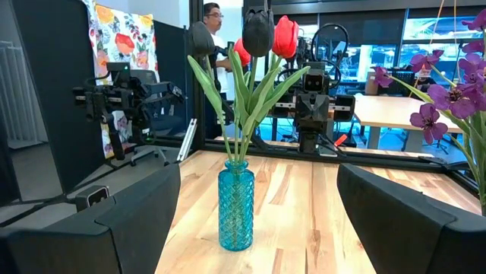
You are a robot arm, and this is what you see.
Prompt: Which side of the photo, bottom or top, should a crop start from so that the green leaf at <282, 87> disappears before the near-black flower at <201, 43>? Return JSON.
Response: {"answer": "bottom"}

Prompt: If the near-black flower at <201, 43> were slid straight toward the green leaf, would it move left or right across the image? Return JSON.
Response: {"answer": "right"}

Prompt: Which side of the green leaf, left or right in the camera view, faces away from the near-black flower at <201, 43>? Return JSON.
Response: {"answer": "right"}

